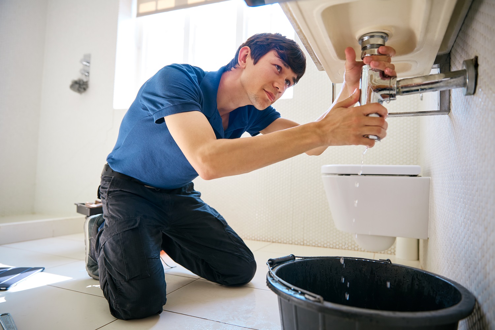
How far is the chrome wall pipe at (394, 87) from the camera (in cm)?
70.6
